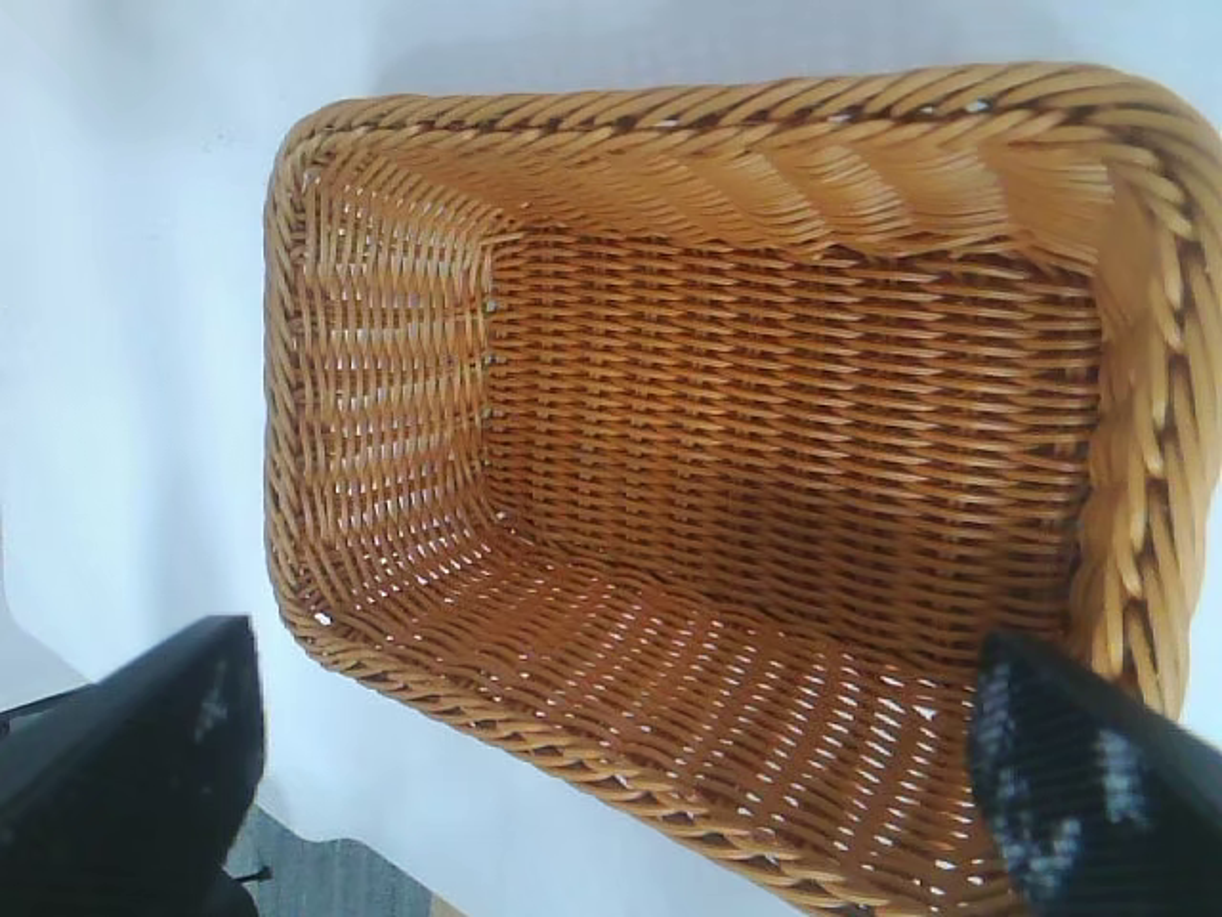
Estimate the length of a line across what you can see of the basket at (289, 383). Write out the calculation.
Physical size ~ 18.8 cm
Opposite edges: (742, 86), (742, 874)
Size in pixels = 874 - 86 = 788 px
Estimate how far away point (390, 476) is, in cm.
36.8
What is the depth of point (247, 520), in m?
0.540
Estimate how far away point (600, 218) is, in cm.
32.1
